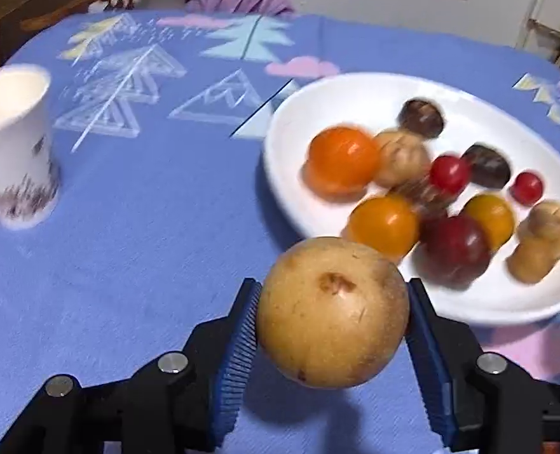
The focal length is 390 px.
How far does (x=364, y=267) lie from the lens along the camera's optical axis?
102mm

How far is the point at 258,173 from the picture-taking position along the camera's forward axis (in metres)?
0.275

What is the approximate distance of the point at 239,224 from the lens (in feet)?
0.793

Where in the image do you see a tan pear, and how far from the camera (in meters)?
[334, 312], 0.095 meters

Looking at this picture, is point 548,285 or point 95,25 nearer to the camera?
point 548,285

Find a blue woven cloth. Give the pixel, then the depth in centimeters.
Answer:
[20, 315], 17.9 centimeters

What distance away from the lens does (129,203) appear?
0.804ft

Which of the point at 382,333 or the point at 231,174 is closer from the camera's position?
the point at 382,333

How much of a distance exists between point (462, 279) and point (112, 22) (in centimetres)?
51.6

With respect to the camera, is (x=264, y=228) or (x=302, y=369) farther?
(x=264, y=228)

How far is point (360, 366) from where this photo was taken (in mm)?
96

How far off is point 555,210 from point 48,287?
0.326 m

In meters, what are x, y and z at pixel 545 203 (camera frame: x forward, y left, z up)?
(0.227, -0.184, 0.013)

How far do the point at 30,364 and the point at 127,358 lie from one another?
0.055 metres

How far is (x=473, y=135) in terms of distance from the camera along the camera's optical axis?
32.3 centimetres

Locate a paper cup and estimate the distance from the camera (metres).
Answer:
[4,146], 0.171 metres

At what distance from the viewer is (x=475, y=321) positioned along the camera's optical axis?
0.539 ft

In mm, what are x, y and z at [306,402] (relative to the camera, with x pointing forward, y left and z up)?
(171, -10, -83)

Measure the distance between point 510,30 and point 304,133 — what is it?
144.9 centimetres

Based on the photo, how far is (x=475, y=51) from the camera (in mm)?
512
